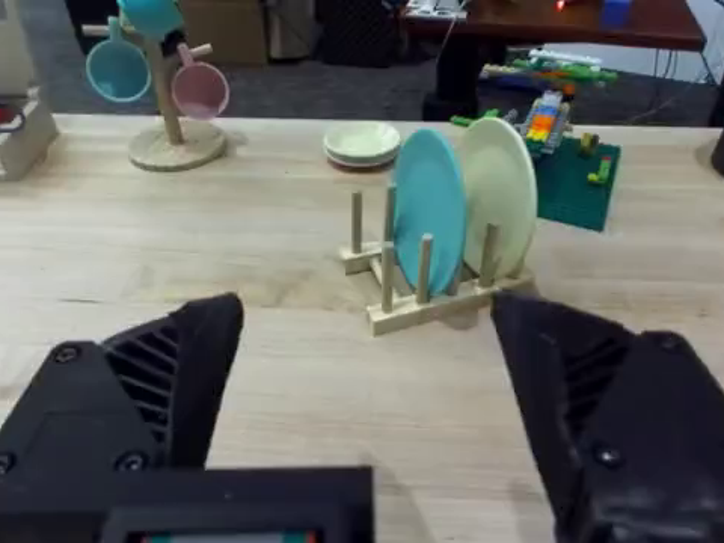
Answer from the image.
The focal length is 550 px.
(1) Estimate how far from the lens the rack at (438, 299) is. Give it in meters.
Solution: 0.390 m.
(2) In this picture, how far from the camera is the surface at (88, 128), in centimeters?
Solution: 63.1 cm.
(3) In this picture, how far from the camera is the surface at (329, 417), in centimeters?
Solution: 33.5 cm.
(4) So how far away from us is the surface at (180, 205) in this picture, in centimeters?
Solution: 51.0 cm.
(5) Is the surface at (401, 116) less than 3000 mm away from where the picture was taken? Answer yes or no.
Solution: Yes.
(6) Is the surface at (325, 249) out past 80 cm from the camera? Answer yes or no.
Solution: No.
